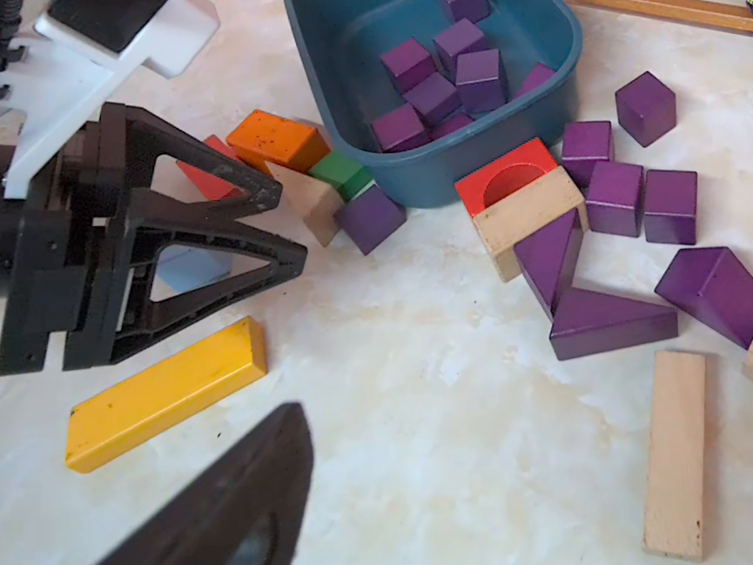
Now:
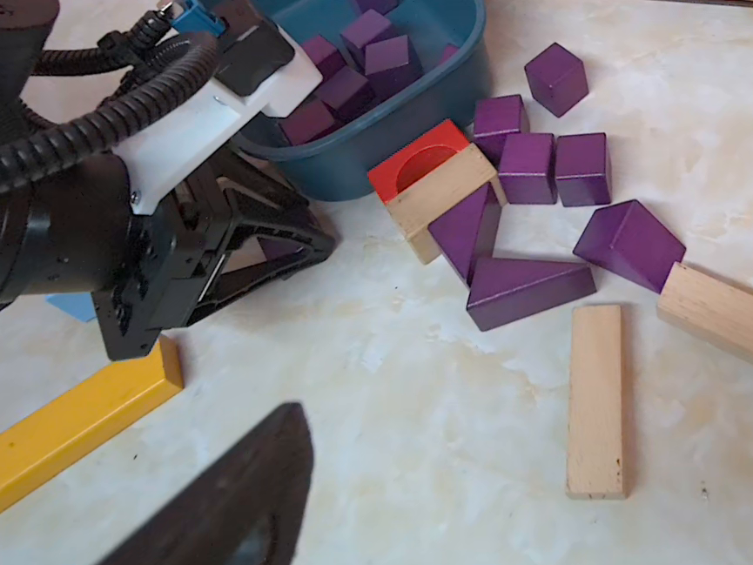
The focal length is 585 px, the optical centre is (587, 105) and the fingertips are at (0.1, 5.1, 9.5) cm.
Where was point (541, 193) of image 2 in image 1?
[626, 226]
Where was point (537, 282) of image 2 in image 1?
[622, 320]
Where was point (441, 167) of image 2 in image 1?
[529, 187]
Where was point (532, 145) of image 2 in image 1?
[620, 176]
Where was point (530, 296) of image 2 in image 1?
[612, 332]
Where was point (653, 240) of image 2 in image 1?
[743, 293]
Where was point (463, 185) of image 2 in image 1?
[550, 209]
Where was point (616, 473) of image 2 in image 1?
[696, 535]
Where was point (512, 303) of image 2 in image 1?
[593, 337]
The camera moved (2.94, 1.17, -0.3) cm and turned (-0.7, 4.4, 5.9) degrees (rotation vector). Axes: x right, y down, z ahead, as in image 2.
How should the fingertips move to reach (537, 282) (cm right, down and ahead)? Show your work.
Match in image 1: (622, 320)
Lens distortion: small
Corrected for the turn = (622, 320) rotated by (0.7, -4.4, -5.9) degrees = (598, 309)
Parallax in x = 598 - 537 = 61 px
Pixels from centre = 598 - 587 = 11 px
Depth = (focal length * move right - pixels from centre * move ahead) / parallax = (585 * 2.94 - 11 * (-0.3)) / 61 = (1719.9 - (-3.3)) / 61 = 1723.2 / 61 = 28.2 cm
Right of the camera: about -2.4 cm
Down from the camera: about 8.0 cm
From the fingertips = (right, down, depth) - fingertips = (-2.4, 8.0, 28.2) - (0.1, 5.1, 9.5) = (-2.5, 2.9, 18.7) cm
Would the fingertips close on that exact spot? no
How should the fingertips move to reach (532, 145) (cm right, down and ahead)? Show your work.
Match in image 1: (620, 176)
Lens distortion: small
Corrected for the turn = (620, 176) rotated by (0.7, -4.4, -5.9) degrees = (582, 167)
Parallax in x = 582 - 532 = 50 px
Pixels from centre = 582 - 587 = -5 px
Depth = (focal length * move right - pixels from centre * move ahead) / parallax = (585 * 2.94 - (-5) * (-0.3)) / 50 = (1719.9 - 1.5) / 50 = 1718.4 / 50 = 34.4 cm
Right of the camera: about -3.3 cm
Down from the camera: about 2.2 cm
From the fingertips = (right, down, depth) - fingertips = (-3.3, 2.2, 34.4) - (0.1, 5.1, 9.5) = (-3.4, -2.9, 24.9) cm
Would the fingertips close on that exact spot? no
